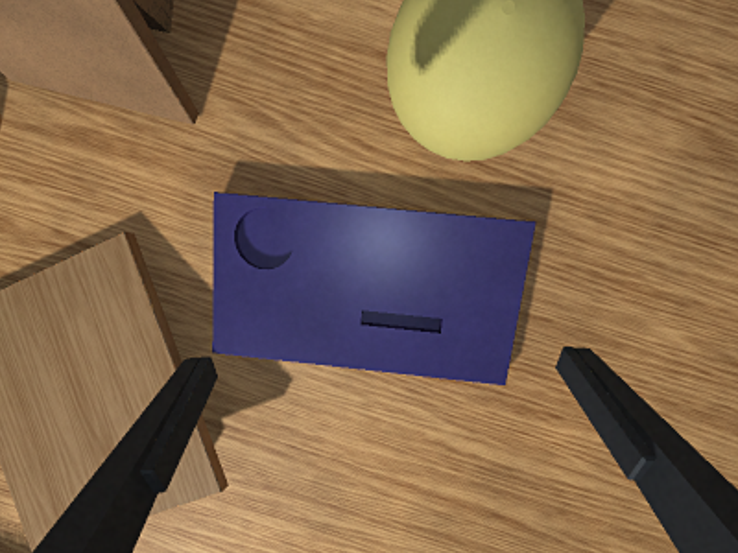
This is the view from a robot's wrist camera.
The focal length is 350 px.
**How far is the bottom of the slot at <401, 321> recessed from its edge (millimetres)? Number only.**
6

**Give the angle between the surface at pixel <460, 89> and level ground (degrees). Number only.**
37

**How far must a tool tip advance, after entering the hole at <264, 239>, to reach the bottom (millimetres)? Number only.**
5

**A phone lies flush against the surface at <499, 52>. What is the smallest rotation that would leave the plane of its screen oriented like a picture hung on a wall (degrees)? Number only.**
70

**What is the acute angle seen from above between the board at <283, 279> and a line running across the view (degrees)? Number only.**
5

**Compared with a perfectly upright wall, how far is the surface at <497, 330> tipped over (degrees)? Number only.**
90

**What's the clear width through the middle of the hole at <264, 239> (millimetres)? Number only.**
32

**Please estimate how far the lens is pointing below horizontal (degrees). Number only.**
82

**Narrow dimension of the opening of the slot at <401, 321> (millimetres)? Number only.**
8

